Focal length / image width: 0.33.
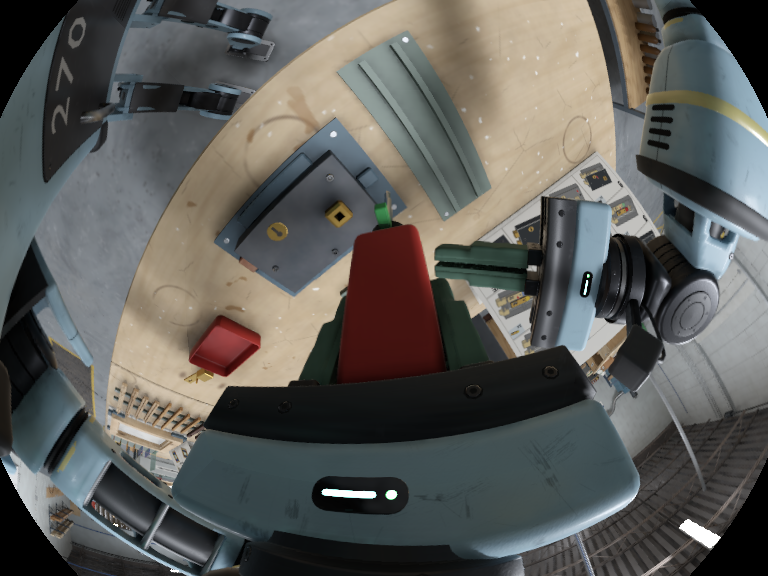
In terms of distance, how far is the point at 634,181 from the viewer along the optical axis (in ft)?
5.39

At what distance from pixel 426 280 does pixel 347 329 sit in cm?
4.3

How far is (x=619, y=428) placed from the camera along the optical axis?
4.93 m

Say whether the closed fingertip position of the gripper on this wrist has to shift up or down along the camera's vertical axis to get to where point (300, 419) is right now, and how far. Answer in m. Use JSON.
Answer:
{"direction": "down", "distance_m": 0.027}

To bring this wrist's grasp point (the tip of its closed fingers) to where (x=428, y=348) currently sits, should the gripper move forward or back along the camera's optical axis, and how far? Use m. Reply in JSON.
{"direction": "back", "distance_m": 0.064}

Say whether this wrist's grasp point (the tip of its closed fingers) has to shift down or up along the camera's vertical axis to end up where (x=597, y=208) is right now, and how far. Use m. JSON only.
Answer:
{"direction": "up", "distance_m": 0.058}

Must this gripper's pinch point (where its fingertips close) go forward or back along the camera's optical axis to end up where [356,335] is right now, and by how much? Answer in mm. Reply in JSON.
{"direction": "back", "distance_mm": 52}

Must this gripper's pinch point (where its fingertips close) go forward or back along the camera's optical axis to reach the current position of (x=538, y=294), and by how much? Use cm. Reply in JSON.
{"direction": "forward", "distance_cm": 2.2}

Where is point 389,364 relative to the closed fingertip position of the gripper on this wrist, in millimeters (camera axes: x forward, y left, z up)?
(-65, 5, -20)

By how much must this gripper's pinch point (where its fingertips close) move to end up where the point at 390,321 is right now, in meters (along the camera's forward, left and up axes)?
(-0.051, 0.005, -0.006)

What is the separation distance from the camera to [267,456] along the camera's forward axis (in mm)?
46

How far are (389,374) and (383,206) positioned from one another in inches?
4.32

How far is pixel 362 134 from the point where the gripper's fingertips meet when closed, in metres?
0.23

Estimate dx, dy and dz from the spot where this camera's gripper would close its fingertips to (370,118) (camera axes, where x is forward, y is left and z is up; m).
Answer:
(0.103, 0.024, 0.210)

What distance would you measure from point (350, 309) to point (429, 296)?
35 millimetres

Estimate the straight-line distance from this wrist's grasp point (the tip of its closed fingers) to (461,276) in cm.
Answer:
6.9

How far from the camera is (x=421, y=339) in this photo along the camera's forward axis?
0.09m

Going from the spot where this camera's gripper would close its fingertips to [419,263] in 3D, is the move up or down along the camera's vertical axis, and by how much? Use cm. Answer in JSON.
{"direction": "up", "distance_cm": 2.0}

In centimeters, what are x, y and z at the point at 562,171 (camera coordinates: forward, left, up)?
(37.4, -35.1, 22.9)

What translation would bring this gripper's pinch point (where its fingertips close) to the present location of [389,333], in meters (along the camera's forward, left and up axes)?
(-0.055, 0.005, -0.010)
